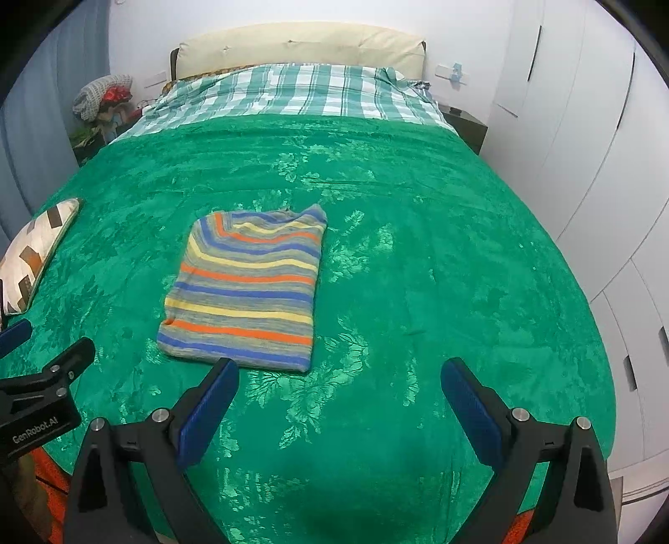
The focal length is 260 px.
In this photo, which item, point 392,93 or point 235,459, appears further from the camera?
point 392,93

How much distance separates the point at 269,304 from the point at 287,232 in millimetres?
139

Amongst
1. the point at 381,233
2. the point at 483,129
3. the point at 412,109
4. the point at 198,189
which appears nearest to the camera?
the point at 381,233

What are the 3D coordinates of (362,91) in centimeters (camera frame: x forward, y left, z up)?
(107.5, -13.1, 104.6)

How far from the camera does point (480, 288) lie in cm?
36.6

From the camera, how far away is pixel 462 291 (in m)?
0.361

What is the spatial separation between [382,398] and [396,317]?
107mm

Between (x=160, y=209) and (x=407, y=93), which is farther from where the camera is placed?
(x=407, y=93)

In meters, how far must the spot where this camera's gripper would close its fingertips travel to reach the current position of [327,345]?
0.167

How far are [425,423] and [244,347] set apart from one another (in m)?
0.221

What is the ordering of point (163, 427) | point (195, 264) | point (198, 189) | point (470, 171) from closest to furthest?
point (163, 427), point (195, 264), point (198, 189), point (470, 171)

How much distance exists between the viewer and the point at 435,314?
329 millimetres

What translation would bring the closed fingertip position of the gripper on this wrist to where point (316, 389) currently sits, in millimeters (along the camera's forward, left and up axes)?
(131, 24, -71)

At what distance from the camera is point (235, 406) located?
0.239 metres

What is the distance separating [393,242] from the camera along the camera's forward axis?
40.4 cm

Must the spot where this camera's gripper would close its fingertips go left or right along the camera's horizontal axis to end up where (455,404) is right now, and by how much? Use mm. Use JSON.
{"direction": "right", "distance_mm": 50}

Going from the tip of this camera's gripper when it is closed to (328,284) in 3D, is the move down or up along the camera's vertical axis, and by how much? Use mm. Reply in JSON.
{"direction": "up", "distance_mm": 41}

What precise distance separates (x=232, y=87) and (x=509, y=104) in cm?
177.4

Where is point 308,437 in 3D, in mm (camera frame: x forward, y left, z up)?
(229, 30, -150)

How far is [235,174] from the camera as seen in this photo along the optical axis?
1.682 feet

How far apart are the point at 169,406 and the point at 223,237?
0.264 metres

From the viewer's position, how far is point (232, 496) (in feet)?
0.585

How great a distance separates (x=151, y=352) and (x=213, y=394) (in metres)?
0.264

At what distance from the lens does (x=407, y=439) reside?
233 millimetres

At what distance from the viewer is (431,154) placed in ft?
2.147

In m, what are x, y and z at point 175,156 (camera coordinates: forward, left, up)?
(0.588, 0.488, 0.394)
